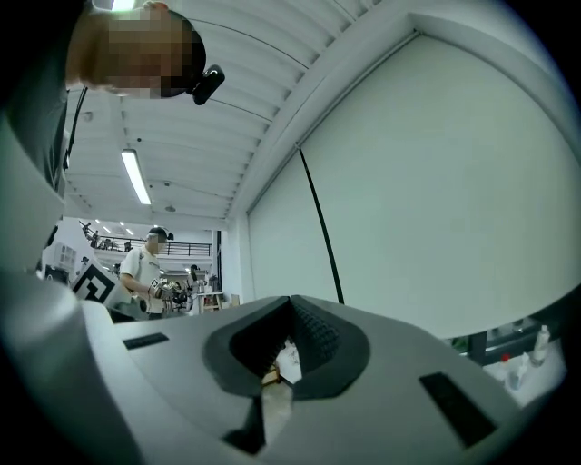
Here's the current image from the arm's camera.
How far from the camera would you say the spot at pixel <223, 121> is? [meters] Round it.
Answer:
1.32 meters
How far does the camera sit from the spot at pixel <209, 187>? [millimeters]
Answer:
2327 millimeters
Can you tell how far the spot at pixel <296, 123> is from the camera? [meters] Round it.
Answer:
1.28 meters
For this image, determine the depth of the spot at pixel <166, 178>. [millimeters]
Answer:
1779 millimeters
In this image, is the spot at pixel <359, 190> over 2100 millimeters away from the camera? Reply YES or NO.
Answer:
NO
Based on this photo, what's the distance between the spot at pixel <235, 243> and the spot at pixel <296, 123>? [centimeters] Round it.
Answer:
237 centimeters
